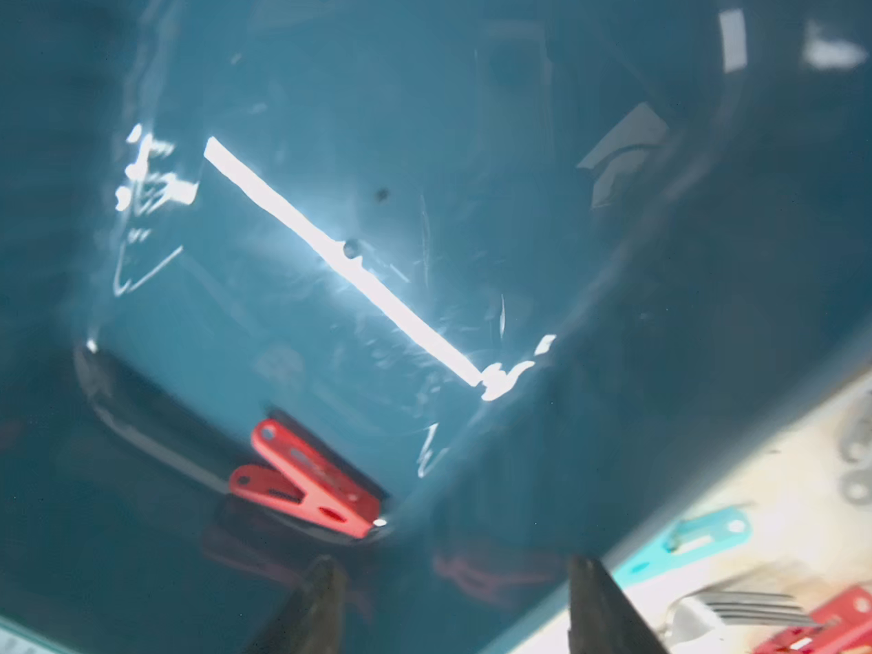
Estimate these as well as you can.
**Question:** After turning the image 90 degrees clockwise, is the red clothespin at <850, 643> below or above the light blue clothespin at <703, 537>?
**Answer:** below

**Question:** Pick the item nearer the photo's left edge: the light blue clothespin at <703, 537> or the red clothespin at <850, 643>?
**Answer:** the light blue clothespin

